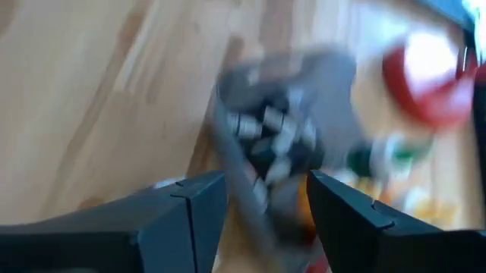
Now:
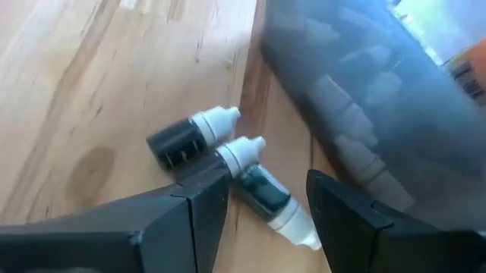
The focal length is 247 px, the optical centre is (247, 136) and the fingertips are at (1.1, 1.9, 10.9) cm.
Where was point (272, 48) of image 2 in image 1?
[215, 133]
